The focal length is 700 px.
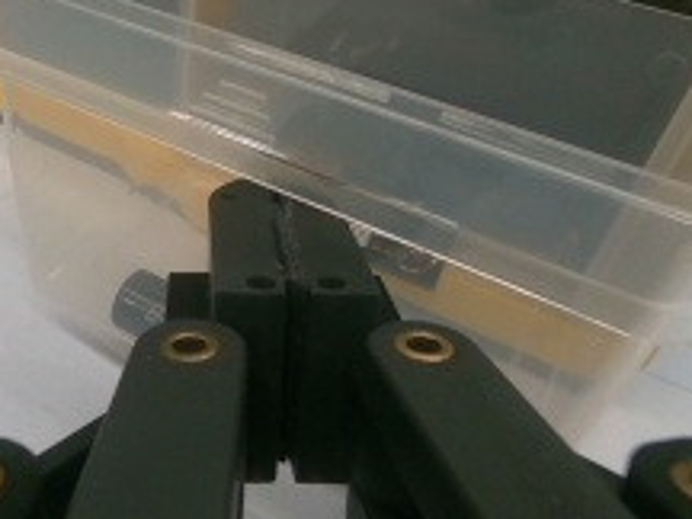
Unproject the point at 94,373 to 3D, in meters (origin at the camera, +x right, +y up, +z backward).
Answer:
(-0.064, -0.029, -0.172)

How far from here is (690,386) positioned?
21.0 centimetres

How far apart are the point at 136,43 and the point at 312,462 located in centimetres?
5.8

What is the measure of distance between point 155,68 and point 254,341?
3.9 cm

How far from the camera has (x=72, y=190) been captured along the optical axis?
130mm

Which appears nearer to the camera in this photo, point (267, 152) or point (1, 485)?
point (1, 485)

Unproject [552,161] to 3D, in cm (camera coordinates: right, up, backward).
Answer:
(2.0, 1.0, -7.5)

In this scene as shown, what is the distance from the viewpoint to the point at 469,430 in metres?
0.064

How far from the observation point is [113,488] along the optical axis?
0.053 metres

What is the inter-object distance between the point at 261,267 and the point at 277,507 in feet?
0.300

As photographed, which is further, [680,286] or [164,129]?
[164,129]

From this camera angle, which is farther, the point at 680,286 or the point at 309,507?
the point at 309,507

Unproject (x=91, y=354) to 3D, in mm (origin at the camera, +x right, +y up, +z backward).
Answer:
(-67, -25, -176)

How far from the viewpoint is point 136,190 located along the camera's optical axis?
0.120m

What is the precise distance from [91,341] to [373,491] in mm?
124

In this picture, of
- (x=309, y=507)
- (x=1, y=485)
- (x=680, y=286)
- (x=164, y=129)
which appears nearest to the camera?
(x=1, y=485)

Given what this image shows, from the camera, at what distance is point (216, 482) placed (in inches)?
2.14

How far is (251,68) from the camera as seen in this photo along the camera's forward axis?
3.31 inches

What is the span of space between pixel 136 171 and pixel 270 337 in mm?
50

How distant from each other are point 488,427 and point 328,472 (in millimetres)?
28

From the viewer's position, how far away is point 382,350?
0.075 metres

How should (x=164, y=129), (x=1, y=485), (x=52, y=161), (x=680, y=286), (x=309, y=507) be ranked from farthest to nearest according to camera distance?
1. (x=309, y=507)
2. (x=52, y=161)
3. (x=164, y=129)
4. (x=680, y=286)
5. (x=1, y=485)

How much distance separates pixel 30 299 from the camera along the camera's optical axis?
184 mm
